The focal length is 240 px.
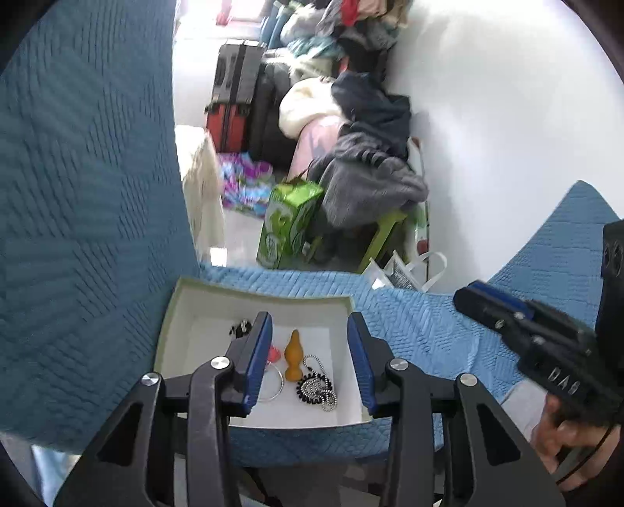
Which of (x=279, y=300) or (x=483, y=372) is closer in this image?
(x=279, y=300)

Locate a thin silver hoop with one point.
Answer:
(273, 385)

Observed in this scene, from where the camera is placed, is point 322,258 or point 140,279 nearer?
point 140,279

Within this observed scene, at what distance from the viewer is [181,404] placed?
6.1 centimetres

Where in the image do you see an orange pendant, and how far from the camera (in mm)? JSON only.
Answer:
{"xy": [293, 355], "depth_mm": 328}

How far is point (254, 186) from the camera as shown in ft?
3.909

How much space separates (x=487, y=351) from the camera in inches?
17.13

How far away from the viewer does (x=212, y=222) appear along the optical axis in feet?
2.352

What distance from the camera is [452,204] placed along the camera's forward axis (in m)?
0.743

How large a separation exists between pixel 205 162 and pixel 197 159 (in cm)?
5.8

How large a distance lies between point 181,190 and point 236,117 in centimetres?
114.5

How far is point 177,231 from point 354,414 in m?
0.331

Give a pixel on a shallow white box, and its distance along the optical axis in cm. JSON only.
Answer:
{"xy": [167, 325], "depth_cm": 23.5}

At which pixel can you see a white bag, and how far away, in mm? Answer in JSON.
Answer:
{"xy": [405, 270], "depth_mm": 745}

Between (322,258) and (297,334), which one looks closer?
(297,334)

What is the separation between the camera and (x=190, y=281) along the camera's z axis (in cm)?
27.8

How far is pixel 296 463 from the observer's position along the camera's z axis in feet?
0.768

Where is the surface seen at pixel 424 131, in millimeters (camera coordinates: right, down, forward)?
(499, -545, 842)

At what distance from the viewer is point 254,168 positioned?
126.6 cm

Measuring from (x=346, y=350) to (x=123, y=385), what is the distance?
0.274 metres

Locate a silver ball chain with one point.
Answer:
(318,387)

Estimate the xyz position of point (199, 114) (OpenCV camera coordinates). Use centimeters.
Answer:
(-92.5, -120.9, 160.7)

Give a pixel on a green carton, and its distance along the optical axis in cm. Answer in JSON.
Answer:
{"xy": [289, 223], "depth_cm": 76.3}
